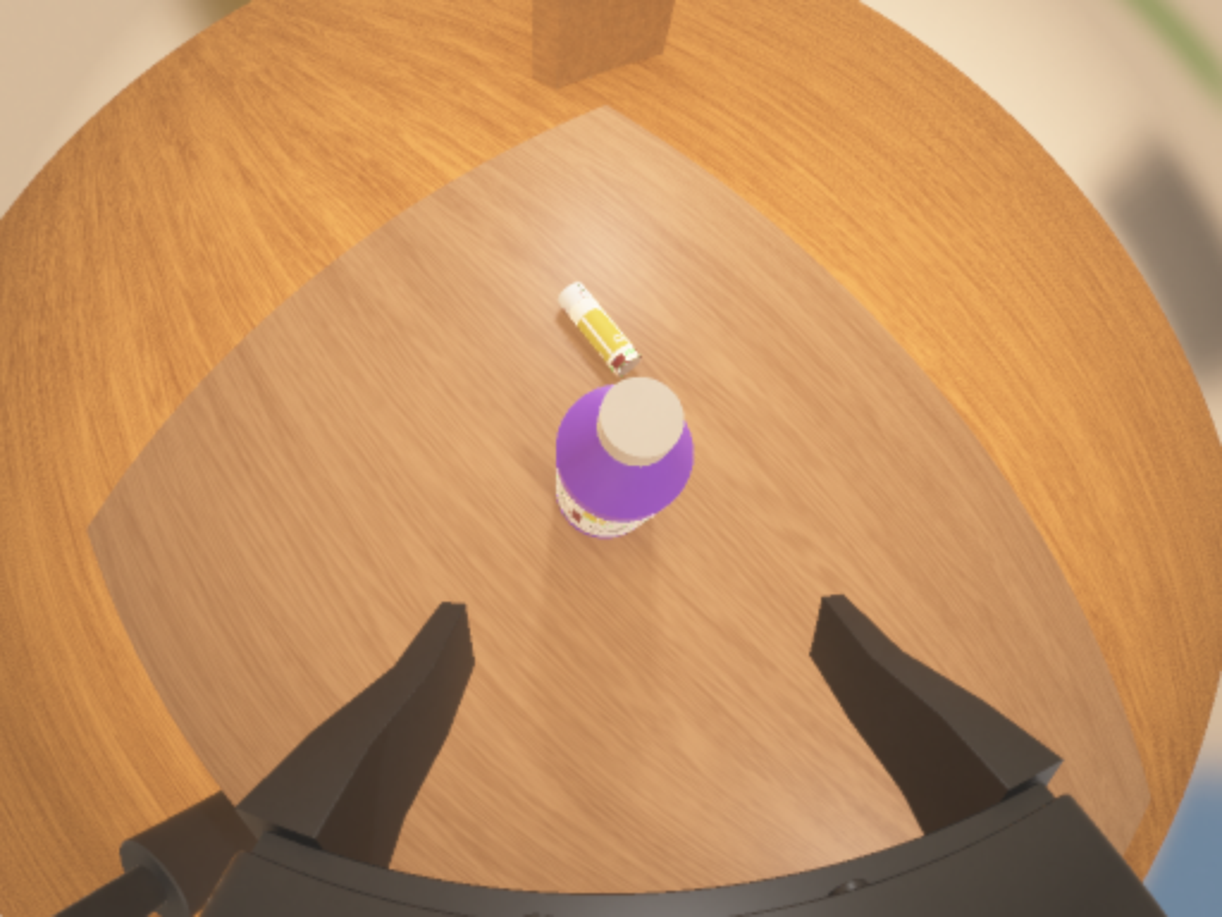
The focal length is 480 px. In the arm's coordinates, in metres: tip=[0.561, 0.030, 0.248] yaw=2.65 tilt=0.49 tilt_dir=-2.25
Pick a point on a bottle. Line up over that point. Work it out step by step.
Bottle: pixel (633, 438)
Going straight down, the gripper lands at: (592, 603)
Error right in the picture ≈ 0.004 m
Error up in the picture ≈ 0.062 m
Picture right, in the arm's axes = (cos(yaw), sin(yaw)) = (cos(2.65), sin(2.65)) = (-0.882, 0.472)
Picture up, in the arm's axes = (-sin(yaw), cos(yaw)) = (-0.472, -0.882)
Move = error right * picture right + error up * picture up = 0.004 * (-0.882, 0.472) + 0.062 * (-0.472, -0.882) = (-0.033, -0.053) m
Target = tip + move = (0.561, 0.030) + (-0.033, -0.053) = (0.528, -0.023) m
Distance to move = sqrt((-0.033)^2 + (-0.053)^2) = 0.062 m
Lined up already (within 0.02 m)? 0.062 >= 0.02, so no
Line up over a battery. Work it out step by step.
Battery: pixel (600, 328)
Going straight down, the gripper lands at: (592, 603)
Error right in the picture ≈ 0.003 m
Error up in the picture ≈ 0.174 m
Picture right, in the arm's axes = (cos(yaw), sin(yaw)) = (cos(2.65), sin(2.65)) = (-0.882, 0.472)
Picture up, in the arm's axes = (-sin(yaw), cos(yaw)) = (-0.472, -0.882)
Move = error right * picture right + error up * picture up = 0.003 * (-0.882, 0.472) + 0.174 * (-0.472, -0.882) = (-0.085, -0.152) m
Target = tip + move = (0.561, 0.030) + (-0.085, -0.152) = (0.476, -0.122) m
Distance to move = sqrt((-0.085)^2 + (-0.152)^2) = 0.174 m
Lined up already (within 0.02 m)? 0.174 >= 0.02, so no
